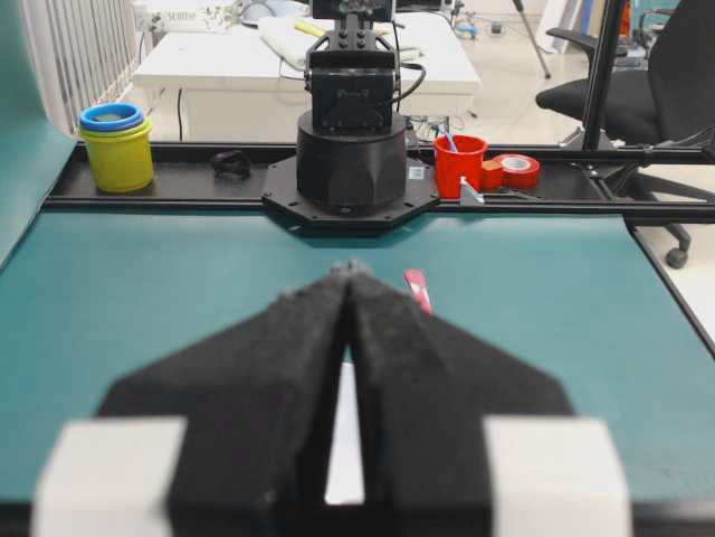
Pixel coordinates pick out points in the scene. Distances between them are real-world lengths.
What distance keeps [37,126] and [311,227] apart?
0.360 meters

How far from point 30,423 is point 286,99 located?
3.453 feet

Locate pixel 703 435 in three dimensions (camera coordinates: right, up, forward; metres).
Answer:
(0.269, -0.129, 0.531)

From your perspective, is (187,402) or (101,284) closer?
(187,402)

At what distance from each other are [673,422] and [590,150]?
0.525 m

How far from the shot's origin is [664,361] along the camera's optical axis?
0.604 m

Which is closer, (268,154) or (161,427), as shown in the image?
(161,427)

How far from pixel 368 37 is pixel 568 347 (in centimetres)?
36.6

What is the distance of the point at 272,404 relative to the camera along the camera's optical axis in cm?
6.5

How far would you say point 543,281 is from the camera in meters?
0.704

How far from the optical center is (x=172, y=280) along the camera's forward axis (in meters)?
0.698

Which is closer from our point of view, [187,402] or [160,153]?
[187,402]

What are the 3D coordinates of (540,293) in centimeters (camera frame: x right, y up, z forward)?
(18.9, -2.9, 68.6)

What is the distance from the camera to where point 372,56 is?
0.712m

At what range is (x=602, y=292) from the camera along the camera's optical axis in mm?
691

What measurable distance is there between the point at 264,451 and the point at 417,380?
0.059ft

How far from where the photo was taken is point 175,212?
817mm

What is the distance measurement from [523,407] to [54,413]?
542 millimetres

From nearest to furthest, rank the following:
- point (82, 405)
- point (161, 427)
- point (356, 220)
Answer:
point (161, 427), point (82, 405), point (356, 220)

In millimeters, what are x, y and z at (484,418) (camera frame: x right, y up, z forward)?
(13, -14, 64)

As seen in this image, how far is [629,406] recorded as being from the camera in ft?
1.831

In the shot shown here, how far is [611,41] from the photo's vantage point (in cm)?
92.5

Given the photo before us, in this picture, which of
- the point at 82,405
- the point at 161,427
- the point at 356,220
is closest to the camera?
the point at 161,427
